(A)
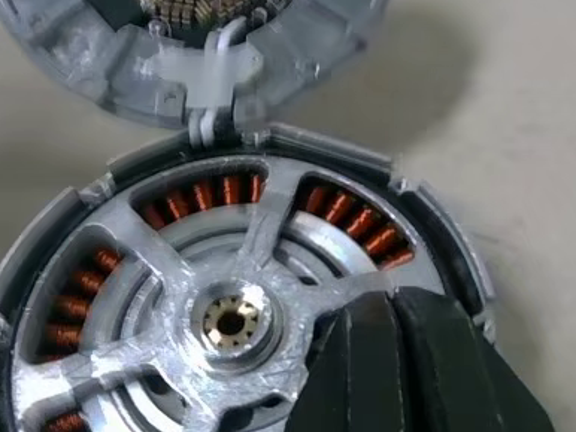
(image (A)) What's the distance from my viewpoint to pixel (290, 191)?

116 mm

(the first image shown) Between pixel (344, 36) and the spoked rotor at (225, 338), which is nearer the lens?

The spoked rotor at (225, 338)

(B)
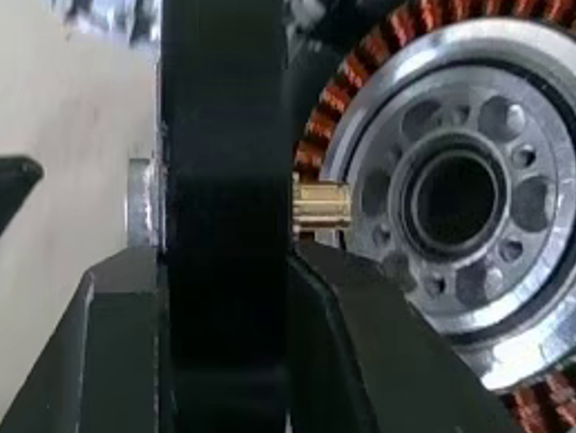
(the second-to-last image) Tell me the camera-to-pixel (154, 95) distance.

132 mm

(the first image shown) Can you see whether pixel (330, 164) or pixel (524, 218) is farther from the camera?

Pixel (524, 218)

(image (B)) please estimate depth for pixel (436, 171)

157 mm

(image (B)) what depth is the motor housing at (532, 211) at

143 mm

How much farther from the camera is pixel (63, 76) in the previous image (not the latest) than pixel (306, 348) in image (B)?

44 mm

